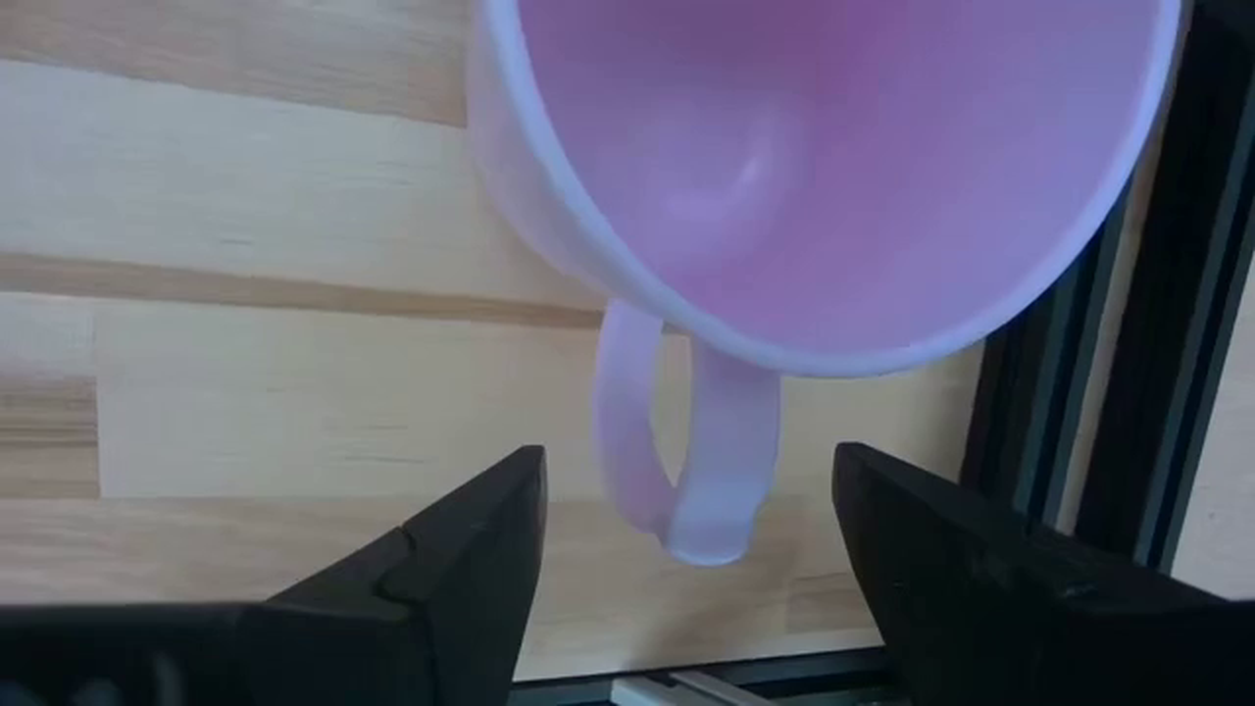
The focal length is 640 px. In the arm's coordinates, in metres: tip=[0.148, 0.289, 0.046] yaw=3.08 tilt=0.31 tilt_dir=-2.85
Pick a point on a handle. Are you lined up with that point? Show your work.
Handle: at (699, 512)
Where the gripper would land: (690, 464)
Gap right in the picture ≈ -0.005 m
Gap up in the picture ≈ -0.001 m
Picture right, in the arm's axes = (cos(yaw), sin(yaw)) = (cos(3.08), sin(3.08)) = (-0.998, 0.062)
Picture up, in the arm's axes = (-sin(yaw), cos(yaw)) = (-0.062, -0.998)
Move = gap right * picture right + gap up * picture up = -0.005 * (-0.998, 0.062) + (-0.001) * (-0.062, -0.998) = (0.005, 0.001) m
Target = tip + move = (0.148, 0.289) + (0.005, 0.001) = (0.153, 0.290) m
Distance to move = sqrt(0.005^2 + 0.001^2) = 0.005 m
Lined up (within 0.02 m)? 0.005 < 0.02, so yes
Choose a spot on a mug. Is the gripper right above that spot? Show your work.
Mug: at (820, 173)
Where the gripper would land: (690, 464)
Gap right in the picture ≈ 0.048 m
Gap up in the picture ≈ 0.050 m
Picture right, in the arm's axes = (cos(yaw), sin(yaw)) = (cos(3.08), sin(3.08)) = (-0.998, 0.062)
Picture up, in the arm's axes = (-sin(yaw), cos(yaw)) = (-0.062, -0.998)
Move = gap right * picture right + gap up * picture up = 0.048 * (-0.998, 0.062) + 0.050 * (-0.062, -0.998) = (-0.051, -0.047) m
Target = tip + move = (0.148, 0.289) + (-0.051, -0.047) = (0.097, 0.242) m
Distance to move = sqrt((-0.051)^2 + (-0.047)^2) = 0.069 m
Lined up (within 0.02 m)? 0.069 >= 0.02, so no
